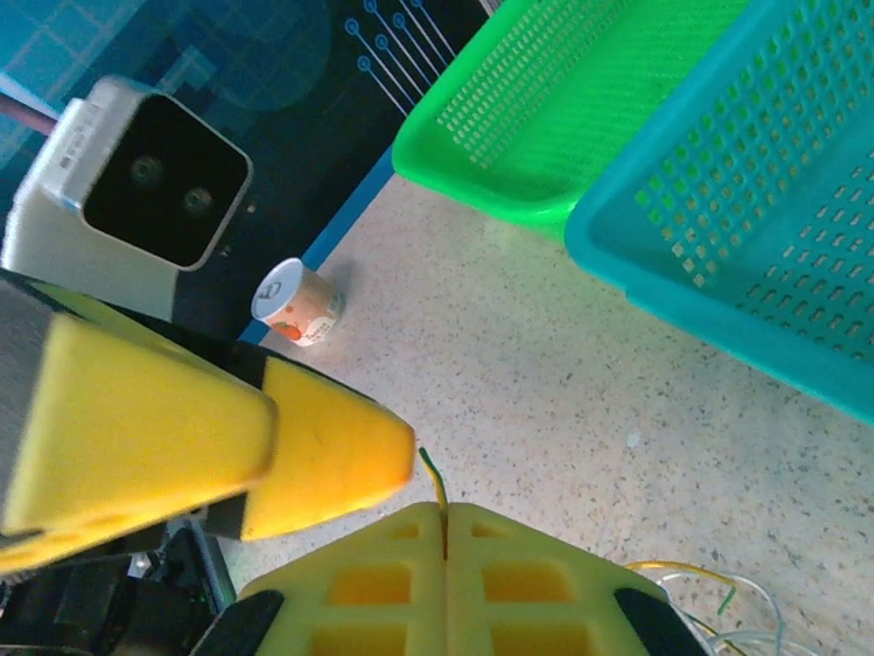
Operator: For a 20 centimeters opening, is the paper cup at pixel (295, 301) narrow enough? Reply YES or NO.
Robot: YES
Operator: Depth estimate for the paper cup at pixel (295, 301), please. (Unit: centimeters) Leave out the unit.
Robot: 52.1
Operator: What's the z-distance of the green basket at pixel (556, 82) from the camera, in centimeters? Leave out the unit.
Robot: 51.4
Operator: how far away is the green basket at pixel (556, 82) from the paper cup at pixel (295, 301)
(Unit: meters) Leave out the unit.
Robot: 0.330
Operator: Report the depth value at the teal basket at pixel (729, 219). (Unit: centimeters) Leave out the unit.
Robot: 30.4
